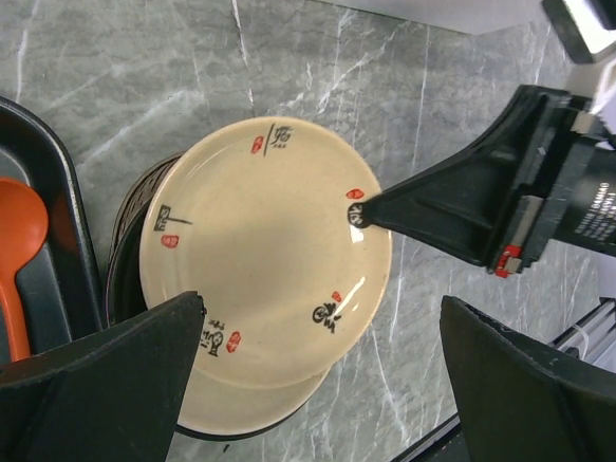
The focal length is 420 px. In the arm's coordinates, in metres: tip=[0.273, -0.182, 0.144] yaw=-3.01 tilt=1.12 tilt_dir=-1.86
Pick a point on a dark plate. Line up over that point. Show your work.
Dark plate: at (59, 285)
Going straight down, the gripper lands at: (211, 296)
Gap right in the picture ≈ -0.067 m
Gap up in the picture ≈ 0.005 m
Picture right, in the arm's axes = (cos(yaw), sin(yaw)) = (cos(-3.01), sin(-3.01)) = (-0.991, -0.131)
Picture up, in the arm's axes = (-sin(yaw), cos(yaw)) = (0.131, -0.991)
Move = gap right × picture right + gap up × picture up = -0.067 × (-0.991, -0.131) + 0.005 × (0.131, -0.991) = (0.067, 0.004) m
Goal = tip + move = (0.273, -0.182) + (0.067, 0.004) = (0.340, -0.178) m
Length of the move = √(0.067² + 0.004²) = 0.067 m
Lined up before the move (within 0.02 m)? 0.067 ≥ 0.02, so no
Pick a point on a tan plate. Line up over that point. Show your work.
Tan plate: at (247, 229)
Going straight down, the gripper lands at: (211, 296)
Gap right in the picture ≈ 0.017 m
Gap up in the picture ≈ 0.038 m
Picture right, in the arm's axes = (cos(yaw), sin(yaw)) = (cos(-3.01), sin(-3.01)) = (-0.991, -0.131)
Picture up, in the arm's axes = (-sin(yaw), cos(yaw)) = (0.131, -0.991)
Move = gap right × picture right + gap up × picture up = 0.017 × (-0.991, -0.131) + 0.038 × (0.131, -0.991) = (-0.012, -0.040) m
Goal = tip + move = (0.273, -0.182) + (-0.012, -0.040) = (0.261, -0.222) m
Length of the move = √((-0.012)² + (-0.040)²) = 0.042 m
Lined up before the move (within 0.02 m)? 0.042 ≥ 0.02, so no
